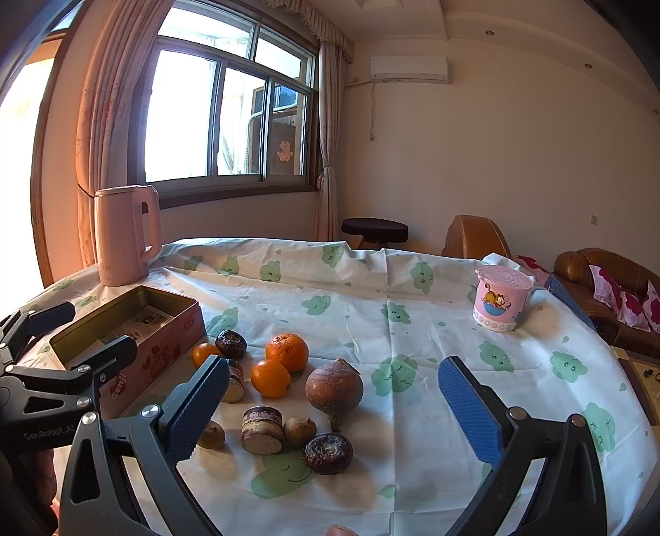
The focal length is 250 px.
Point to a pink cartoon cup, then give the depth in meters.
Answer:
[501,303], 0.321 meters

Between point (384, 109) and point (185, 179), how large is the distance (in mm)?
2024

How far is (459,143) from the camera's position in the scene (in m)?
1.91

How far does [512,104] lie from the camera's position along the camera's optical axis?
148.7 centimetres

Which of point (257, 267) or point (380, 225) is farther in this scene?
point (380, 225)

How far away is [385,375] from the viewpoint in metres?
0.25

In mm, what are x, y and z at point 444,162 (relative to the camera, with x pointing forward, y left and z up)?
(2052, -1061, 1164)

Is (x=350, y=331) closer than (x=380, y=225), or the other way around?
(x=350, y=331)

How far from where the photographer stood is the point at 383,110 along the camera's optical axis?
83.09 inches

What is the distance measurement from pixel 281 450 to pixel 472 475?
6.15 inches

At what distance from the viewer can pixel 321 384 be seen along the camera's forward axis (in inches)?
7.63

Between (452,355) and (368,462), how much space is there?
18.5 cm

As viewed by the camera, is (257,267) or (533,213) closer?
(257,267)

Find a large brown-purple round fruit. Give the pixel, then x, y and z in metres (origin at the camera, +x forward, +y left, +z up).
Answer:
(333, 390), at (0.189, 0.000, -0.084)

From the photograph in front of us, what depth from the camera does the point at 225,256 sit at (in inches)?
19.56

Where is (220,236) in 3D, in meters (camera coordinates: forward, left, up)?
(1.515, 0.729, 0.312)

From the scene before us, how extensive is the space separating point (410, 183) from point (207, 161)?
1.84 m

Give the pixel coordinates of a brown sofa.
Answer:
(576, 290)

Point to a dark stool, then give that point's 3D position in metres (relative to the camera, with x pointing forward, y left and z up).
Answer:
[374, 231], at (2.049, -0.342, 0.438)

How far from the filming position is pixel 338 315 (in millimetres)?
372

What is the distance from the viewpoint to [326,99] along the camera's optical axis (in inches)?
75.24
